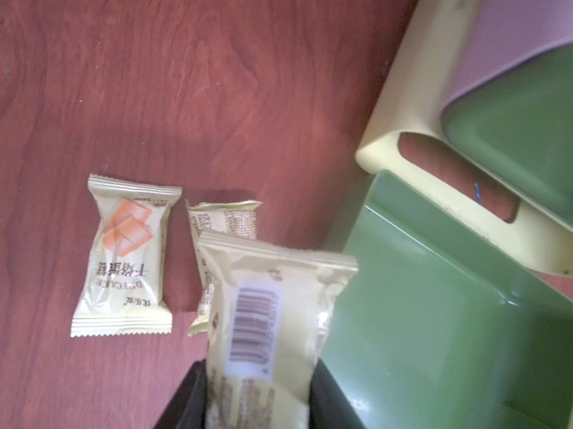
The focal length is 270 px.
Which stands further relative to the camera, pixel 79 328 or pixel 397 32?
pixel 397 32

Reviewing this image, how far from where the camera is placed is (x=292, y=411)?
0.239 ft

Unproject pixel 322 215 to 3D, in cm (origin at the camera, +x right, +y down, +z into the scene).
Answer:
(2.6, 0.1, 21.0)

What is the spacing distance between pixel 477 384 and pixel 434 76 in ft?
0.75

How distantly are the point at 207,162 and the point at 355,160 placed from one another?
0.384 ft

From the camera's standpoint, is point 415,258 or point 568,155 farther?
point 415,258

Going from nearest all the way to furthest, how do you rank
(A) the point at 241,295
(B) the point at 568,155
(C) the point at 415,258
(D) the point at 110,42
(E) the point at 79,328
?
(A) the point at 241,295
(B) the point at 568,155
(E) the point at 79,328
(D) the point at 110,42
(C) the point at 415,258

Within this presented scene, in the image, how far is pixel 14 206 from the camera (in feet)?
0.49

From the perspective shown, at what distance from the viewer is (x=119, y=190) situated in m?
0.16

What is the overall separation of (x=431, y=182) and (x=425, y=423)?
0.579 feet

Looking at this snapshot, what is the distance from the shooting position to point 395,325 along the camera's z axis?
8.60 inches

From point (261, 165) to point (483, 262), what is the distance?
0.19 meters

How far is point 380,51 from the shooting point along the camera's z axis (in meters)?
0.24

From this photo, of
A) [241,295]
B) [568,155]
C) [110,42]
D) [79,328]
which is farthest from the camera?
[110,42]

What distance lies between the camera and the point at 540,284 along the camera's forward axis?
219mm

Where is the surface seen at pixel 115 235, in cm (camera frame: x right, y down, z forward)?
(-10.3, 1.2, 15.0)

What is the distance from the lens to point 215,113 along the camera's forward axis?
19.3cm

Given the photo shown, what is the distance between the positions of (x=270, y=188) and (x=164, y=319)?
0.358 ft

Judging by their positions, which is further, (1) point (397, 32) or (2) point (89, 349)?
(1) point (397, 32)

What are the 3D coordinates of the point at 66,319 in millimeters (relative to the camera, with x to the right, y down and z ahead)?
(-139, 62, 155)

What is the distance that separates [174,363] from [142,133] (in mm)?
148

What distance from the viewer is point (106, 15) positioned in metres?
0.18

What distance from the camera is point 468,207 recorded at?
0.788ft
